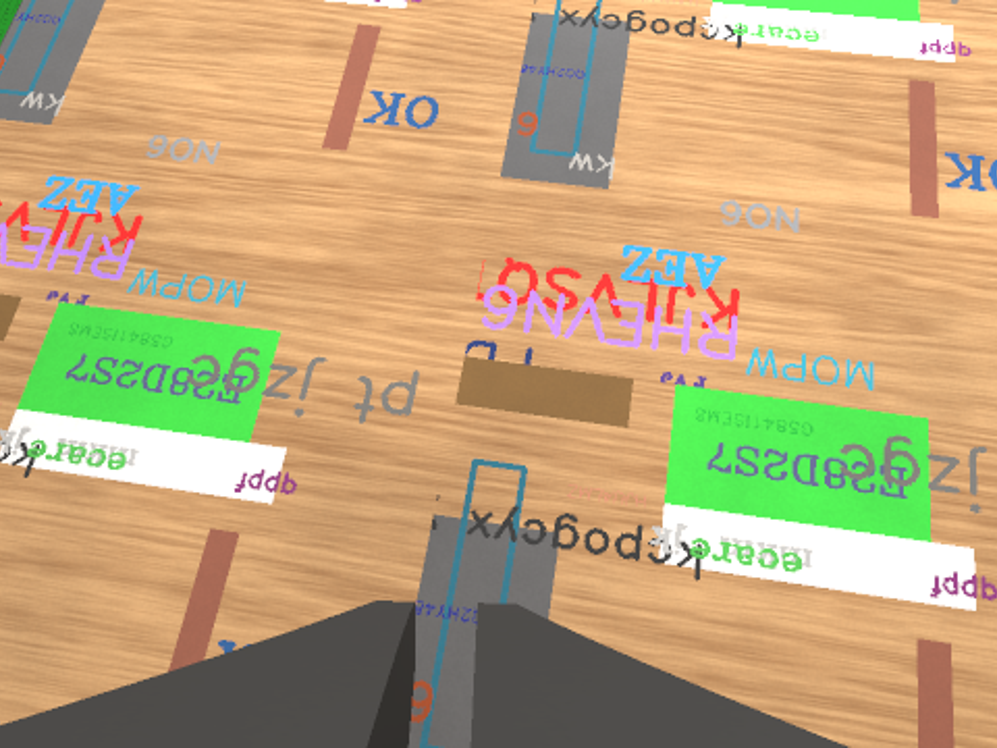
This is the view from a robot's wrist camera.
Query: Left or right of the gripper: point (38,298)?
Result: Confirmed: left.
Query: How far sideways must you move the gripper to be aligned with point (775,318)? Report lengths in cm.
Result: Roughly 7.2 cm right for point (775,318).
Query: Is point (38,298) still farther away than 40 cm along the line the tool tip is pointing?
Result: no
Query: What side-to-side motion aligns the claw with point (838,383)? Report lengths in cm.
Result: That's 8.5 cm right.
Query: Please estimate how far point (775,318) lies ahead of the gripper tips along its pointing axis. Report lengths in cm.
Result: I'd say 16.8 cm.
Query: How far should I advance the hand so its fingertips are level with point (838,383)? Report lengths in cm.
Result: Roughly 15.6 cm.
